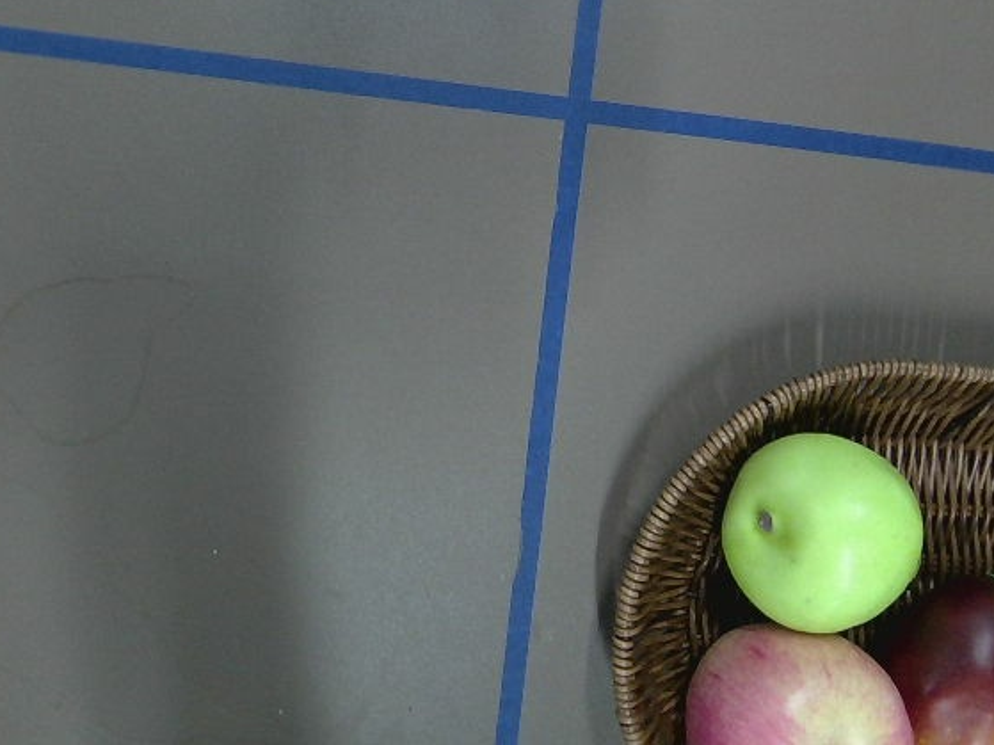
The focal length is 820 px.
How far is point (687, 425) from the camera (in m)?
0.363
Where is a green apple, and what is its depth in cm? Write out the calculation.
Position in the image: (822, 523)
Endpoints: (750, 599), (887, 462)
Apparent span = √((887 − 750)² + (599 − 462)²) = 194 px
Physical span ≈ 7.3 cm
Depth = focal length × physical span ÷ apparent span = 820 × 7.3 ÷ 194 = 30.9 cm
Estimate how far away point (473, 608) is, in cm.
35.8
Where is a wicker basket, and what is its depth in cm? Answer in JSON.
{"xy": [948, 424], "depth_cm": 35.8}
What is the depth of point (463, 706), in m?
0.360
